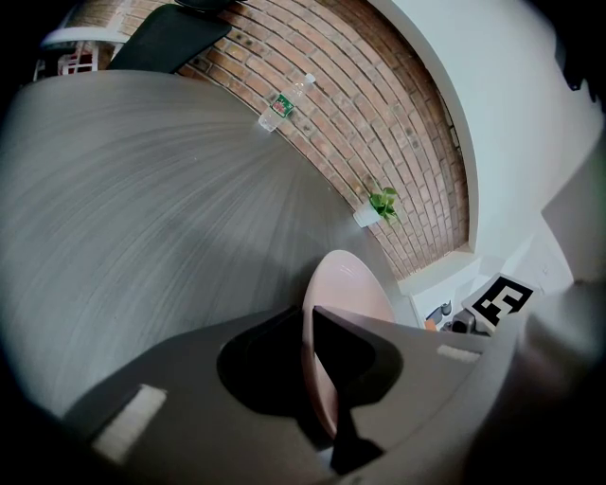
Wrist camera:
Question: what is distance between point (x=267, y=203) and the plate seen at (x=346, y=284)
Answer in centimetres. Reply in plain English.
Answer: 16.5 cm

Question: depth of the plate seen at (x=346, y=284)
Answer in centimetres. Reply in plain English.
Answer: The plate seen at (x=346, y=284) sits about 20.7 cm away.

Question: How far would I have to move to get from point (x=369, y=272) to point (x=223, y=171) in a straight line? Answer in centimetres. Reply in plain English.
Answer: Straight line: 27.5 cm.

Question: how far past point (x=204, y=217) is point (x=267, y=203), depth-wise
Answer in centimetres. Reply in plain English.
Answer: Around 8.1 cm deeper.

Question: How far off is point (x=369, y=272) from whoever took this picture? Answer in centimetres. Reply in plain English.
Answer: That's 24.1 cm.

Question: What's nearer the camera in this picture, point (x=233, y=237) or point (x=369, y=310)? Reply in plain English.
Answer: Point (x=233, y=237).

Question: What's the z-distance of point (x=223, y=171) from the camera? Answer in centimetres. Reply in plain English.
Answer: That's 15.3 cm.

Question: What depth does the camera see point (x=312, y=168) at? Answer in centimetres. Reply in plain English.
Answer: It's about 56.3 cm away.

